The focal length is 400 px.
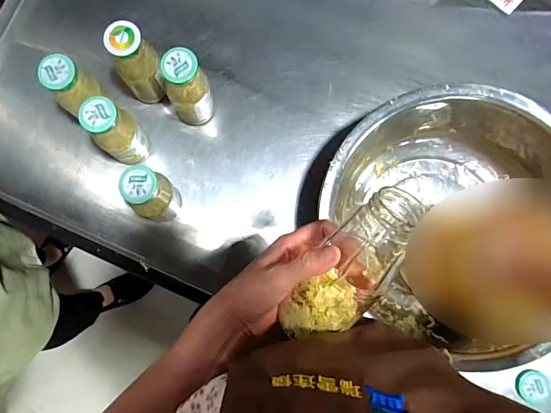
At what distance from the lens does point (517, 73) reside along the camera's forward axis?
74.4cm

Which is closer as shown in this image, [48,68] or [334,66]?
[48,68]

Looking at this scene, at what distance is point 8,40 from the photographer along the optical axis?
0.664m

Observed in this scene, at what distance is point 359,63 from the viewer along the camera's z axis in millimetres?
718

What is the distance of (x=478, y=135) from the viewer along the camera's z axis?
657 millimetres

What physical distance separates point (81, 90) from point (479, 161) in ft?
2.069

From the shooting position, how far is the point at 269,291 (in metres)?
0.334

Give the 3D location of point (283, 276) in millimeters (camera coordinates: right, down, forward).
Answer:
(5, 56, 325)

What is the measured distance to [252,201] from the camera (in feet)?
2.225

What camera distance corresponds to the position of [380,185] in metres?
0.693

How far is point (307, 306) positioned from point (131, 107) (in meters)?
0.512

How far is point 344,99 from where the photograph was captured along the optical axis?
27.52 inches

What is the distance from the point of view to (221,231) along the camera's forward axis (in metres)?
0.684

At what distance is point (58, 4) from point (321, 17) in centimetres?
47.0

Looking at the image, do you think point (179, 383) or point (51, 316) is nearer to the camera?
point (179, 383)

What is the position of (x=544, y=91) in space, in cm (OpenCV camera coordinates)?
(47.2, -20.4, 74.4)

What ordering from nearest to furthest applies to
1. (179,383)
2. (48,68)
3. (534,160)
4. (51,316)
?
(179,383) < (48,68) < (534,160) < (51,316)

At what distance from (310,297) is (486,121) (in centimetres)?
46.1

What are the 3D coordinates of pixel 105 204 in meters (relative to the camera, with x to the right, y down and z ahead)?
(-0.294, -0.003, 0.667)

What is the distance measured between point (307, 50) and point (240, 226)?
33.5cm

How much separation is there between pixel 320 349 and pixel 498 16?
694 millimetres

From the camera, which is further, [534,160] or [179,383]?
[534,160]

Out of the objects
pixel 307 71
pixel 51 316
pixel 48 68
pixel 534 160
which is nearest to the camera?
pixel 48 68
